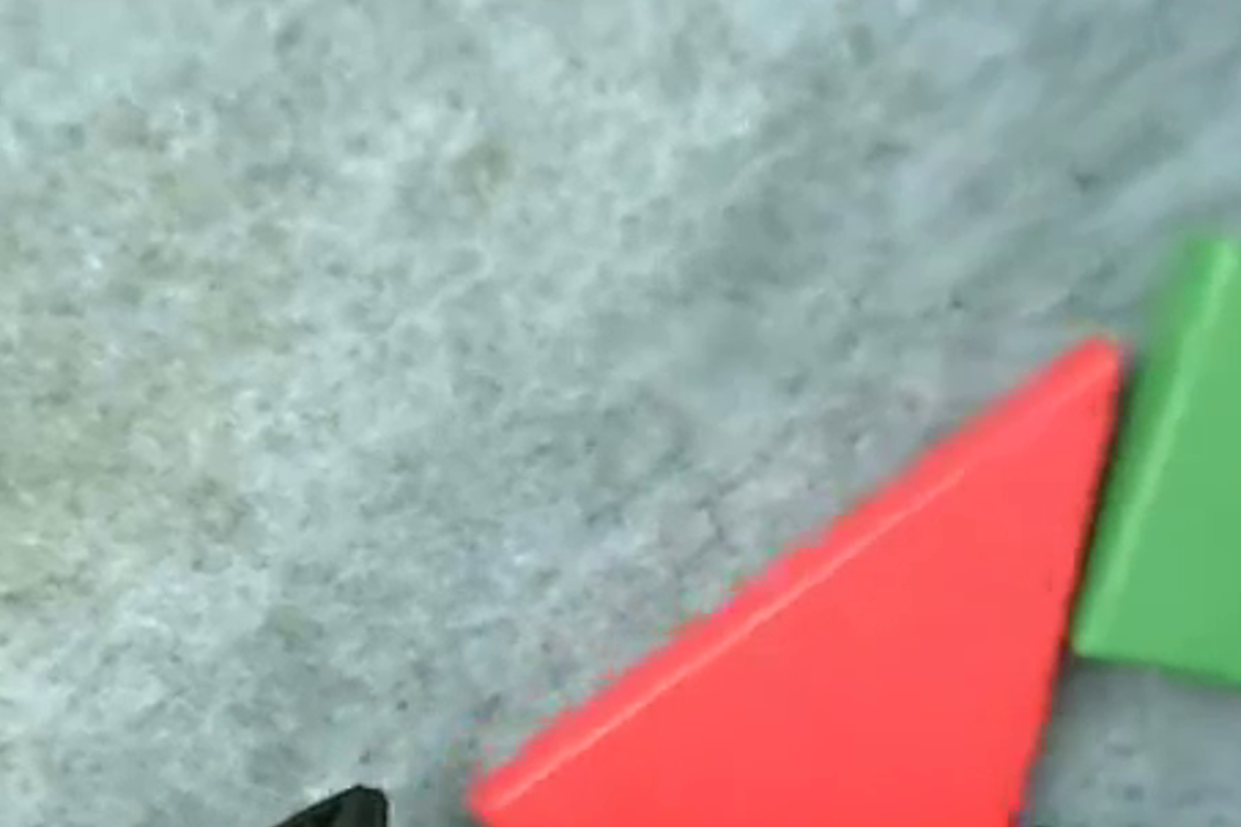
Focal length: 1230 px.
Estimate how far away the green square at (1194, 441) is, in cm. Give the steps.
Real size: about 3.4 cm
Edge pixels: (1194, 245), (1194, 669)
Size in pixels = 669 - 245 = 424 px
Distance from the camera = focal length * real size / size in pixels = 1230 * 3.4 / 424 = 9.9 cm
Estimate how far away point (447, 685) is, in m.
0.121
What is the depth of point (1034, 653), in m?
0.105
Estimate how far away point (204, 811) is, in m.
0.129
